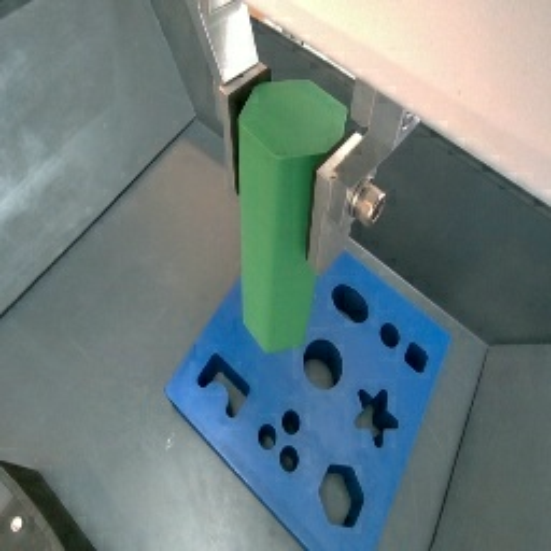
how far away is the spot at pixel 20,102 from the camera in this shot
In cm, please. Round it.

42 cm.

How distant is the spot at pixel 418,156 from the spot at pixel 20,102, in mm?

Looks like 492 mm.

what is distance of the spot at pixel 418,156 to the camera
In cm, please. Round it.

I'd say 38 cm.

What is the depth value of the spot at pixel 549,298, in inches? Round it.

It's about 14 in away.

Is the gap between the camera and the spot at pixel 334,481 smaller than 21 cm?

No.

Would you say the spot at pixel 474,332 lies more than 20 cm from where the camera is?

Yes.

